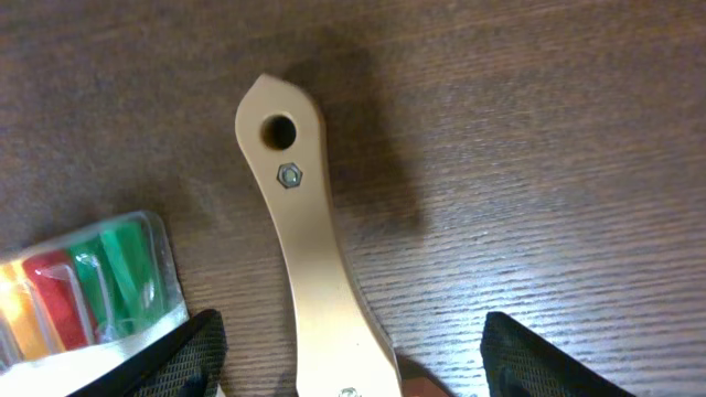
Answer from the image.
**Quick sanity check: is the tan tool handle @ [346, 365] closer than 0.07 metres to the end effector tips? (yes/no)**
yes

